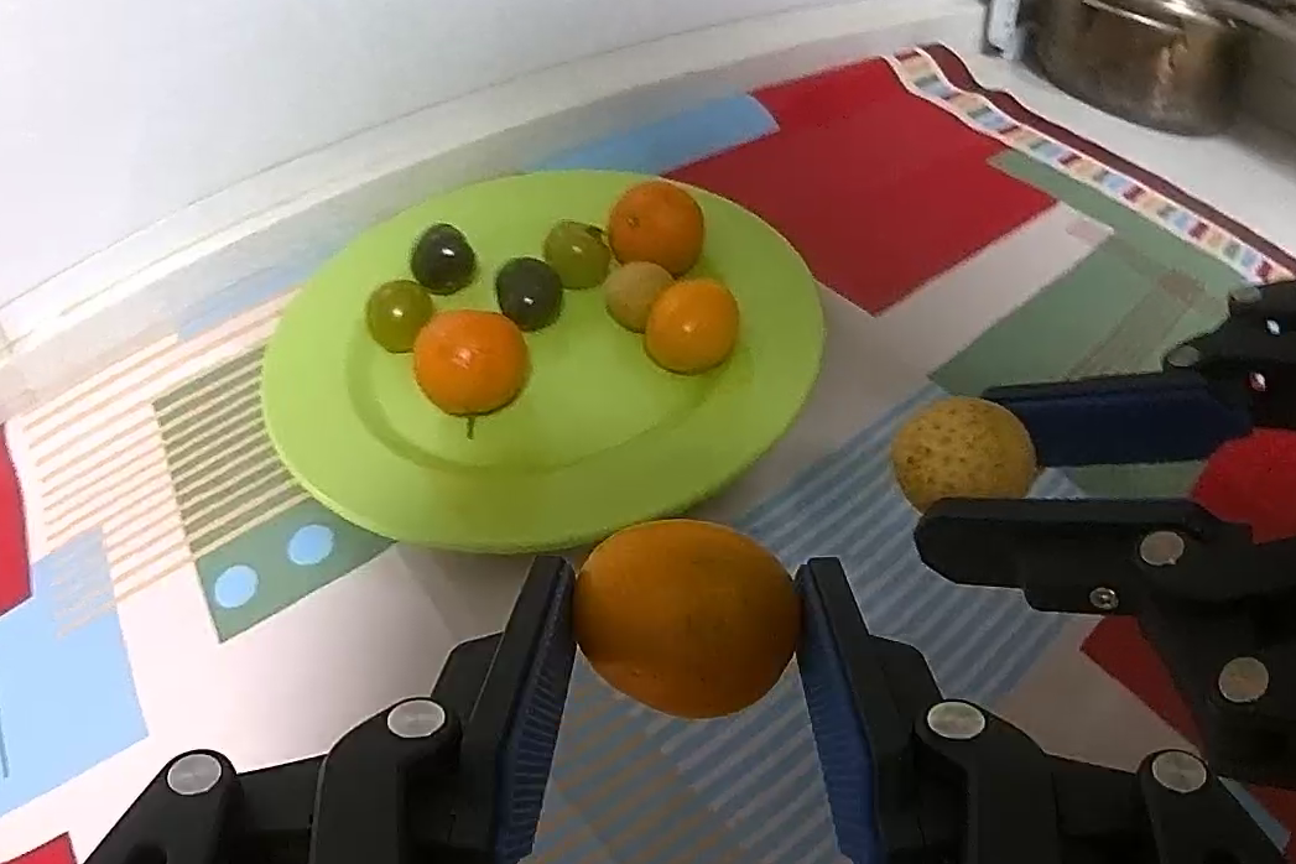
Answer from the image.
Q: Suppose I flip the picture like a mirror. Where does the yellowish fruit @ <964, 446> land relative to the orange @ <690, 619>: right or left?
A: Left.
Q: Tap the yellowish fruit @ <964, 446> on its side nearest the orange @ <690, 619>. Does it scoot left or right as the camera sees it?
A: Right.
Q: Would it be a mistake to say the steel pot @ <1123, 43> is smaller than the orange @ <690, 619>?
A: Yes.
